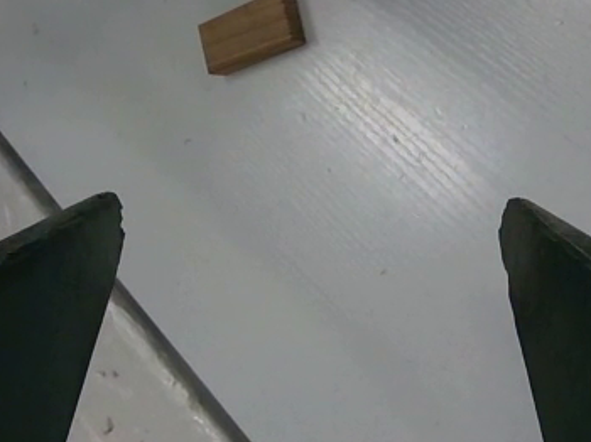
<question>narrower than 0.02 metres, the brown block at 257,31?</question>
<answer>No</answer>
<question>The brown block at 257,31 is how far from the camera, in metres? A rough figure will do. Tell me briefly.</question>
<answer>Estimated at 0.36 metres.</answer>
